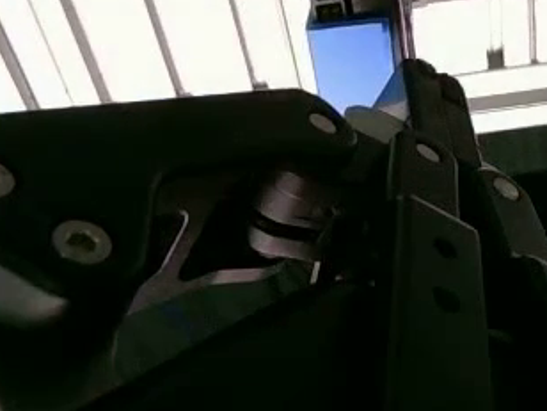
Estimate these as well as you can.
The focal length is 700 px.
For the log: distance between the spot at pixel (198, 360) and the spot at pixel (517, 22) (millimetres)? The distance of the spot at pixel (198, 360) from the spot at pixel (517, 22) is about 295 mm.
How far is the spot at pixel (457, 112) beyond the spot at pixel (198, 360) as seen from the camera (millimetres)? The depth of the spot at pixel (457, 112) exceeds that of the spot at pixel (198, 360) by 60 mm.
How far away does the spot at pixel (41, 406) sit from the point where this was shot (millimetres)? The distance between the lens and the spot at pixel (41, 406) is 76 mm.
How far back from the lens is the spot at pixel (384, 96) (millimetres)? The range from the camera to the spot at pixel (384, 96) is 151 mm.
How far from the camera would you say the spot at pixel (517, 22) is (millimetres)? In this image, the depth of the spot at pixel (517, 22) is roughly 321 mm.
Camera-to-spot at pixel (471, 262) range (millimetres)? The camera sees the spot at pixel (471, 262) at a depth of 92 mm.
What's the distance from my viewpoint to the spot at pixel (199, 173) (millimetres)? In camera coordinates, the spot at pixel (199, 173) has a depth of 98 mm.
